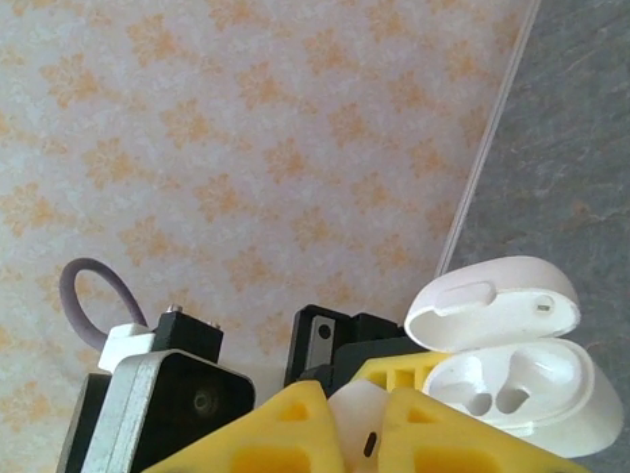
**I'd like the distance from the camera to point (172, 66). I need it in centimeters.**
Approximately 59.9 cm

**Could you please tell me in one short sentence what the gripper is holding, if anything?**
The yellow gripper fingers appear to be holding a white earbud.

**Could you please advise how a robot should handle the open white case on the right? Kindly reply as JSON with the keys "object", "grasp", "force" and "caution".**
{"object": "open white case", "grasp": "hold the outer sides of the lower half", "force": "gentle", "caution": "avoid pulling or twisting the open lid, as this could strain the hinge"}

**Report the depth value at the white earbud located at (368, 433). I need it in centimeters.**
Approximately 8.8 cm

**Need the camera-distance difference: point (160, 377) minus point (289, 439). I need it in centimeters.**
Approximately 8.6 cm

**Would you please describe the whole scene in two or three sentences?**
Yellow gripper fingers reach in from the bottom edge, holding a small white object that looks like an earbud, next to an open white charging case with its slots showing. Black and silver mechanical parts and a looped grey cable are at the lower left. Behind them is a pale surface with an orange floral pattern, with a mottled grey surface on the right.

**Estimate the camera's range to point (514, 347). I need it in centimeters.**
Approximately 12.5 cm

